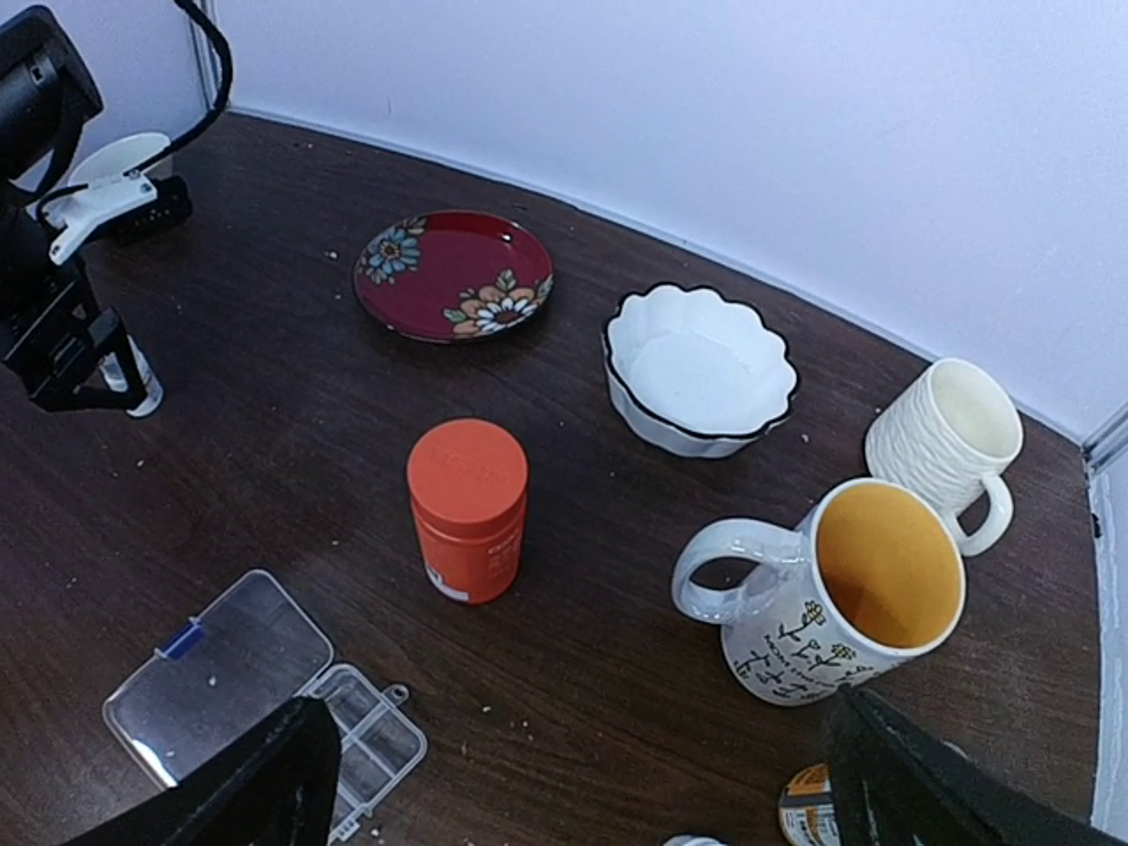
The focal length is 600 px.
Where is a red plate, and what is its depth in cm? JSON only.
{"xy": [445, 277], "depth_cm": 45.9}
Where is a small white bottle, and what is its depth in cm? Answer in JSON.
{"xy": [111, 371], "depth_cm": 28.4}
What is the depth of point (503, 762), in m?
0.270
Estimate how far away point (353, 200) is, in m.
0.525
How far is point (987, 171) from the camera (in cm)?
38.3
